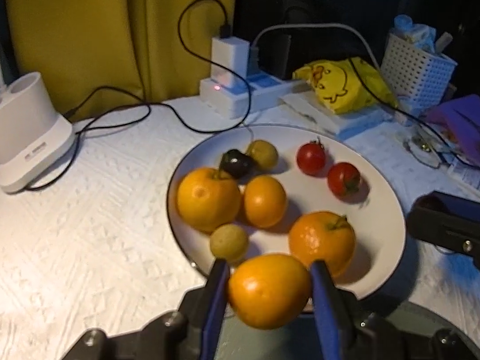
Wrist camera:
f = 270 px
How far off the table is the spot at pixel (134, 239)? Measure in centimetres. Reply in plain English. Its height is 0.0cm.
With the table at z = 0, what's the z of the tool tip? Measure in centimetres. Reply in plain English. The drop is 4.4cm.
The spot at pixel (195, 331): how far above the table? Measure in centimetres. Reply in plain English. Its height is 7.9cm.
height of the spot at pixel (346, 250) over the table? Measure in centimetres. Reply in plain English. Its height is 3.5cm.
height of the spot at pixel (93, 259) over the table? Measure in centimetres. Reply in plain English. Its height is 0.0cm.
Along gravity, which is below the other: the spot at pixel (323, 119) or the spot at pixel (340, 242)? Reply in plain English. The spot at pixel (323, 119) is lower.
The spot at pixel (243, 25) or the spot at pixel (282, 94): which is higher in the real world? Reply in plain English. The spot at pixel (243, 25) is higher.
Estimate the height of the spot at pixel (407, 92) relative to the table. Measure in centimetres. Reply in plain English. It's 4.2cm up.
